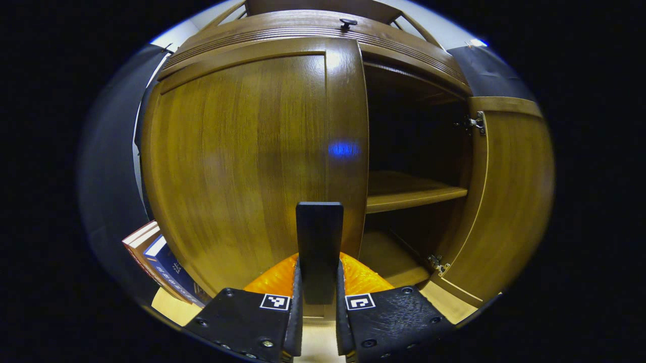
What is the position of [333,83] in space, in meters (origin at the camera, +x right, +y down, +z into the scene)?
(0.012, -0.112, 0.133)

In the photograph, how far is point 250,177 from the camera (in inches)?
5.83

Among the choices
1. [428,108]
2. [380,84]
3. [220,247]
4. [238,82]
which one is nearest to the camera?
[238,82]

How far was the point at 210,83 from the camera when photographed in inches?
4.50

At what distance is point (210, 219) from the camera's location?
16.0 centimetres

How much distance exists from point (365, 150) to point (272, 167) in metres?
0.09

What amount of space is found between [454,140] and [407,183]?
16.0cm

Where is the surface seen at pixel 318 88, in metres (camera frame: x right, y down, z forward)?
(-0.004, -0.105, 0.134)

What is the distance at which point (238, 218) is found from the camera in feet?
0.53

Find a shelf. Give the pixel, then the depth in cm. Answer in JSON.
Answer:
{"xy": [409, 194], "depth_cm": 22.4}

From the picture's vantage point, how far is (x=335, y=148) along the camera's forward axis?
0.15m

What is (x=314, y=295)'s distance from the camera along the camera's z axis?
122mm

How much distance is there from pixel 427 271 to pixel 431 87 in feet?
1.71

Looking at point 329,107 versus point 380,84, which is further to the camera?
point 380,84

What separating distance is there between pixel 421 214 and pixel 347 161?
0.38 meters

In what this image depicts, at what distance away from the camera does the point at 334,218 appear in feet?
0.37

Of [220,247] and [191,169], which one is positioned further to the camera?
[220,247]

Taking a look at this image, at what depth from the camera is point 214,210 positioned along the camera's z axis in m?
0.16
